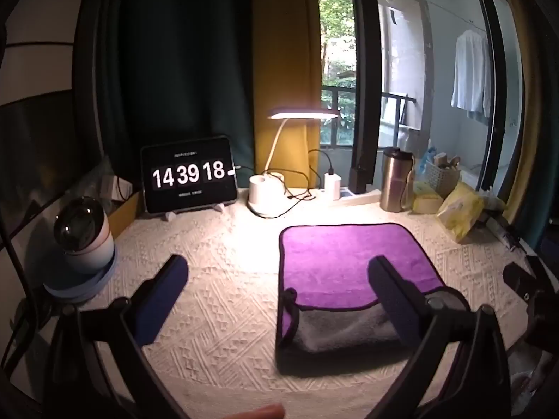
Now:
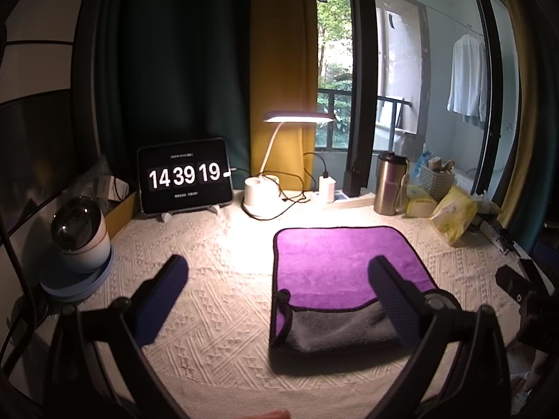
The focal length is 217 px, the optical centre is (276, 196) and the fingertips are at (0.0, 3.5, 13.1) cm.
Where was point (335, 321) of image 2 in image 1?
[342, 320]
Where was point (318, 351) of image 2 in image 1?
[325, 351]
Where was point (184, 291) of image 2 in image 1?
[188, 291]
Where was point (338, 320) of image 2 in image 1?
[345, 320]
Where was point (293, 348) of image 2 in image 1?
[300, 349]
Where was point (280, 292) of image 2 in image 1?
[287, 291]
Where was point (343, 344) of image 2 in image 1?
[351, 344]
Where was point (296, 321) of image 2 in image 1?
[303, 320]
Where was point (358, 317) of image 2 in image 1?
[365, 316]
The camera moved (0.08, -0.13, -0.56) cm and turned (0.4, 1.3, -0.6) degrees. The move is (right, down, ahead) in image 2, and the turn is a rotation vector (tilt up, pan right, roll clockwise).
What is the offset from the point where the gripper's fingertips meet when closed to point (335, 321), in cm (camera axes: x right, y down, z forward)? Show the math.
Match in image 1: (342, 320)
Lens distortion: too large to triangulate
Depth by eye ≈ 25.4 cm
Right of the camera ≈ 8.1 cm
Down from the camera ≈ 17.1 cm
Offset = (right, down, depth) - fingertips = (8.1, 17.1, 25.4) - (0.0, 3.5, 13.1) = (8.1, 13.6, 12.3) cm
Between the fingers? no
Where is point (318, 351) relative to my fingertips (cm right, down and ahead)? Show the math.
Match in image 1: (325, 351)
Lens distortion: too large to triangulate
Depth by eye ≈ 20.4 cm
Right of the camera ≈ 4.9 cm
Down from the camera ≈ 18.3 cm
Offset = (right, down, depth) - fingertips = (4.9, 18.3, 20.4) - (0.0, 3.5, 13.1) = (4.9, 14.8, 7.3) cm
Between the fingers? no
